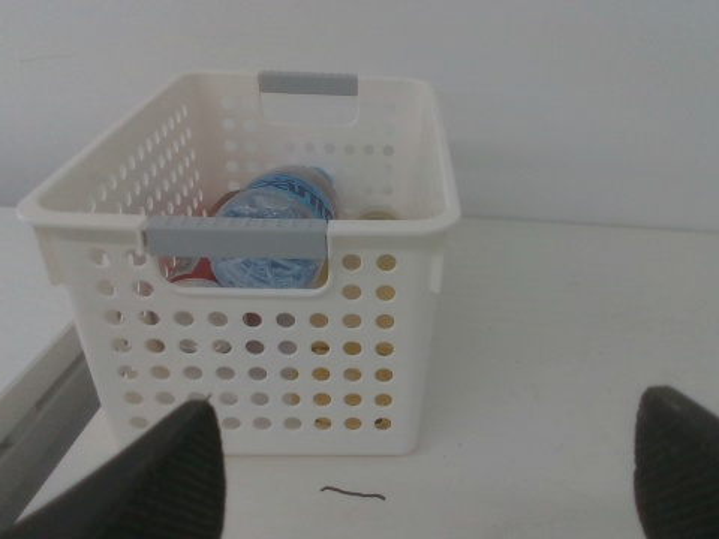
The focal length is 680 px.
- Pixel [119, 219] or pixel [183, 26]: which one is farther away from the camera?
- pixel [183, 26]
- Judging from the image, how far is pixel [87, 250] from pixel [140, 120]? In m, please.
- 0.150 metres
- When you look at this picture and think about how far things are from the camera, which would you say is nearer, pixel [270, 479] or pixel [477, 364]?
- pixel [270, 479]
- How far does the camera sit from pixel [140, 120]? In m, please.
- 0.415 metres
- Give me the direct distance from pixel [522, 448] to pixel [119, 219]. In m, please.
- 0.240 metres
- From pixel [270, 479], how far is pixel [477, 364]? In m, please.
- 0.158 metres
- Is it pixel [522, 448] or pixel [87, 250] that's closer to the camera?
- pixel [87, 250]
